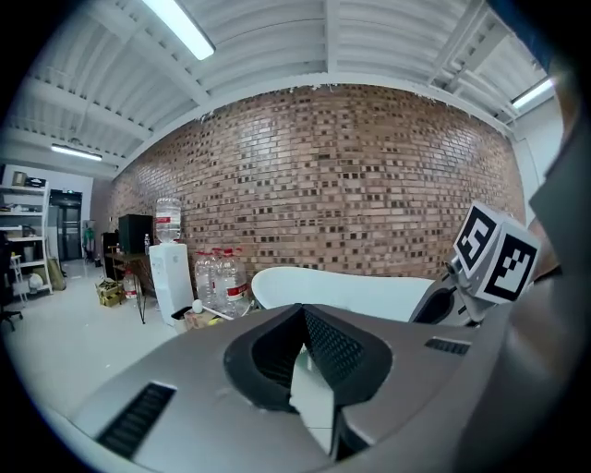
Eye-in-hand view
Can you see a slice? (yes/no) No.
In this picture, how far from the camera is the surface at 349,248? 106.3 cm.
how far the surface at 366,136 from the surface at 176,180 207.9 cm.
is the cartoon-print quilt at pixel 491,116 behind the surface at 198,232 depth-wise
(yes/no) I can't see the cartoon-print quilt here.
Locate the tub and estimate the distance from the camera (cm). 351,289, 96.9 cm
